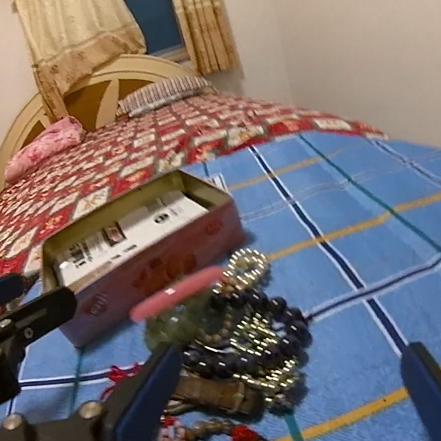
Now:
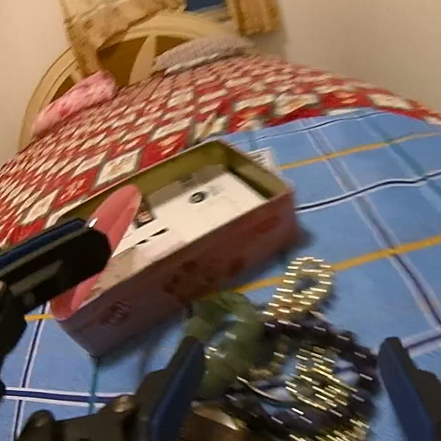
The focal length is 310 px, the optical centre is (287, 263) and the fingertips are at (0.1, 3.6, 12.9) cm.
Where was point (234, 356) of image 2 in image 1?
[190, 323]
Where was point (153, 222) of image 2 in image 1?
[125, 241]
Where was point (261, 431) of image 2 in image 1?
[211, 377]
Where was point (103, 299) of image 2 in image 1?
[86, 292]
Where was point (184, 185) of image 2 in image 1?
[149, 209]
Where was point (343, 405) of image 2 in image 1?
[277, 351]
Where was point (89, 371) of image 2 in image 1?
[74, 359]
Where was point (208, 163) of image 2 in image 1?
[169, 190]
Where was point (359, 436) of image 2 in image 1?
[290, 371]
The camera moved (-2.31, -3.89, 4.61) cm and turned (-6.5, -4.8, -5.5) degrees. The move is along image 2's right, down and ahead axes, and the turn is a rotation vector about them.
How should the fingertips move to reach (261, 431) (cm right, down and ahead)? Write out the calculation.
In image 1: (211, 377)
Lens distortion: too large to triangulate
Depth ≈ 13.7 cm
Right of the camera ≈ -1.3 cm
Down from the camera ≈ 8.3 cm
Offset = (right, down, depth) - fingertips = (-1.3, 8.3, 13.7) - (0.1, 3.6, 12.9) = (-1.4, 4.7, 0.8) cm
Would closing now pinch that exact spot? no
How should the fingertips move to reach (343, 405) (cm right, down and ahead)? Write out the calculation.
In image 1: (277, 351)
Lens distortion: too large to triangulate
Depth ≈ 13.5 cm
Right of the camera ≈ 2.7 cm
Down from the camera ≈ 6.8 cm
Offset = (right, down, depth) - fingertips = (2.7, 6.8, 13.5) - (0.1, 3.6, 12.9) = (2.6, 3.2, 0.6) cm
Would closing now pinch that exact spot? no
